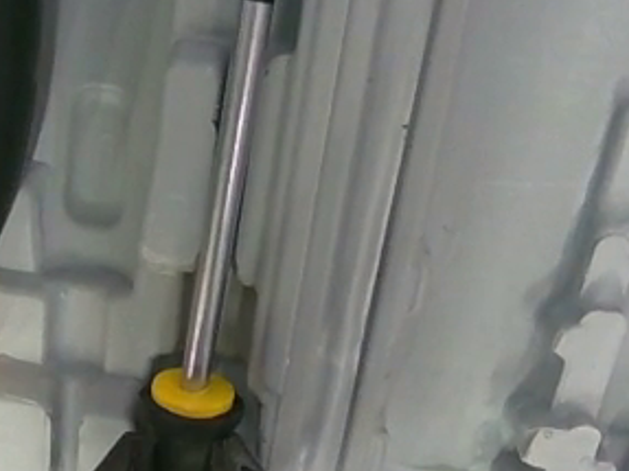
Operator: Give the 3D distance separating pixel x=279, y=393 and pixel x=36, y=60. Round it. Use a full sentence.
Robot: The vector from pixel x=279, y=393 to pixel x=36, y=60 has a length of 7 cm.
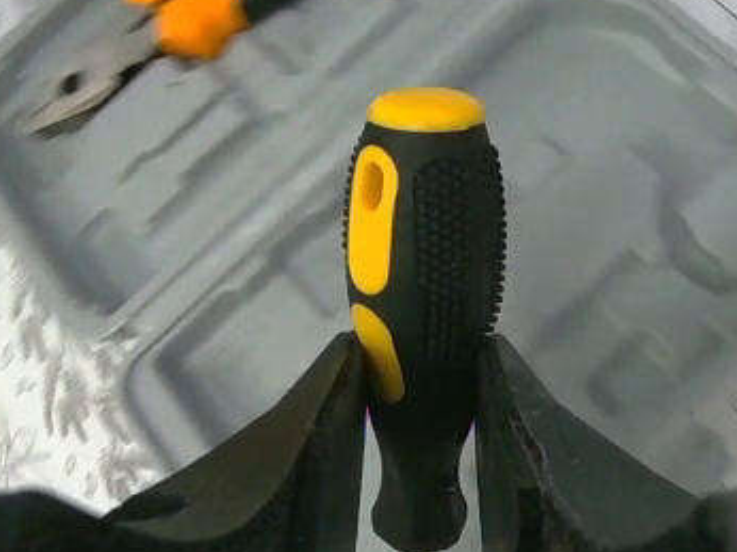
Operator: Give the 3D distance separating pixel x=514, y=548 and pixel x=3, y=177. Round it. Use a full sentence.
Robot: The vector from pixel x=514, y=548 to pixel x=3, y=177 has a length of 27 cm.
